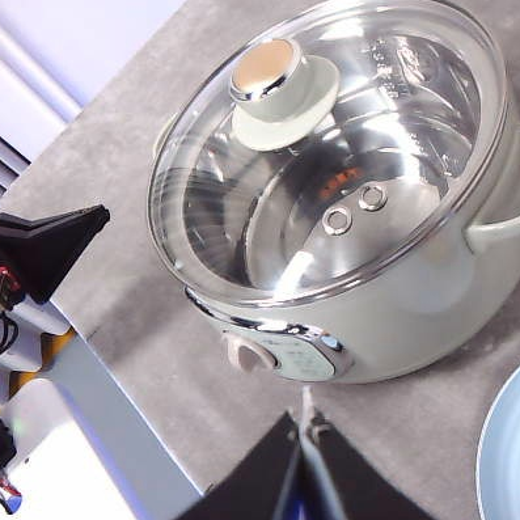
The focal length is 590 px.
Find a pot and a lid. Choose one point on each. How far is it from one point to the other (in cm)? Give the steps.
Pot: pixel (347, 201), depth ≈ 48.4 cm
Lid: pixel (329, 147), depth ≈ 47.3 cm
Gap across the image ≈ 4.4 cm
Depth gap = 48.4 - 47.3 = 1.1 cm
Total distance = sqrt(gap across the image^2 + depth gap^2) = sqrt(4.4^2 + 1.1^2) = 4.5 cm
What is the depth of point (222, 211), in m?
0.450
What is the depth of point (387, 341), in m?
0.356
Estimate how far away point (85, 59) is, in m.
1.184
